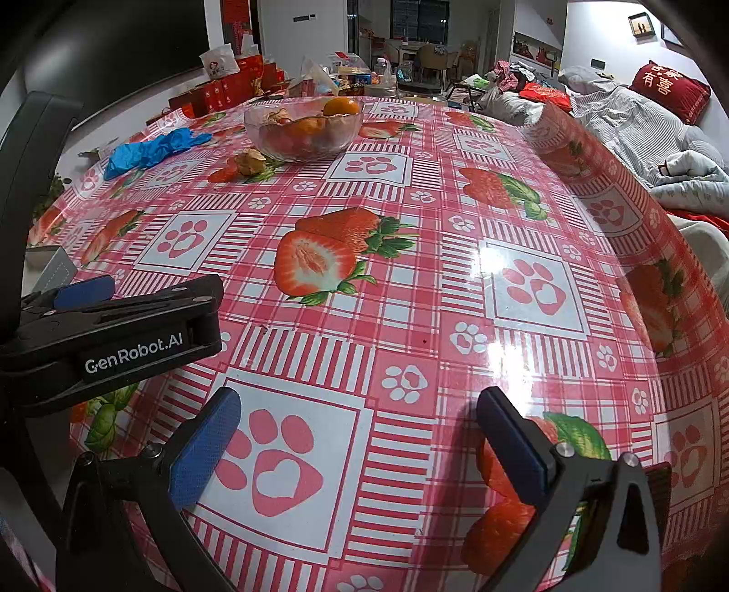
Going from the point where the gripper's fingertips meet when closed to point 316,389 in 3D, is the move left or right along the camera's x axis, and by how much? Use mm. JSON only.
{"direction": "left", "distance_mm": 18}

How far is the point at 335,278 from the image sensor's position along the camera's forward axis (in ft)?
0.503

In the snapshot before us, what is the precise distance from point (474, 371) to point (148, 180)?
42.0cm

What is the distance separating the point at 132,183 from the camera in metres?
0.275

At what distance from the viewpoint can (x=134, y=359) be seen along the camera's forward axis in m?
0.069

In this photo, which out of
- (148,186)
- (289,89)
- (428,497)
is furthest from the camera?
(289,89)

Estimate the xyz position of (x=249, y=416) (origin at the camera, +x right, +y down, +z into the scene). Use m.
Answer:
(-0.046, 0.045, 0.109)

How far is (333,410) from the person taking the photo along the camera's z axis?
11.1 cm

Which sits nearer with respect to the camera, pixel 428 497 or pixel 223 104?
pixel 428 497

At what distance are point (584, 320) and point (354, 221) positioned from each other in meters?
0.168

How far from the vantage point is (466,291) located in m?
0.148

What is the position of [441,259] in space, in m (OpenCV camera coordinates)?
(0.051, -0.031, 0.162)

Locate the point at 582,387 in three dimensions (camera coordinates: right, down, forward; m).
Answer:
(0.121, 0.041, 0.110)

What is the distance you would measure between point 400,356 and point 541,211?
0.200 metres

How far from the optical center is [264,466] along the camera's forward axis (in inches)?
3.78

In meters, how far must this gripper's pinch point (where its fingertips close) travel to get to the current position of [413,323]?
0.041

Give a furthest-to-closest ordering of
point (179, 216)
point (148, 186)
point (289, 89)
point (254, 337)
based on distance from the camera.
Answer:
point (289, 89) → point (148, 186) → point (179, 216) → point (254, 337)

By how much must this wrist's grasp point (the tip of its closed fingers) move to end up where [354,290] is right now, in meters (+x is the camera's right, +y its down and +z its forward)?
(-0.002, -0.047, 0.019)

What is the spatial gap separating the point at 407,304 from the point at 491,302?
0.049 metres

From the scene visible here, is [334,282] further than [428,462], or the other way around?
[334,282]

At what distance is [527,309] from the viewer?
14.0cm

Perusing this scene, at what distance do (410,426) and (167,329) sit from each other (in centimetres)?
10.0

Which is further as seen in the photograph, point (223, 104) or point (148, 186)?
point (223, 104)

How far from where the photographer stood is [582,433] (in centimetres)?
9.6

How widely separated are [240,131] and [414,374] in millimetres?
425

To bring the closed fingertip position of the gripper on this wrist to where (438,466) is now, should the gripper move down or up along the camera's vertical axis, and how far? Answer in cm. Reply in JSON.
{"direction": "down", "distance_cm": 2.5}

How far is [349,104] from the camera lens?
0.227 metres
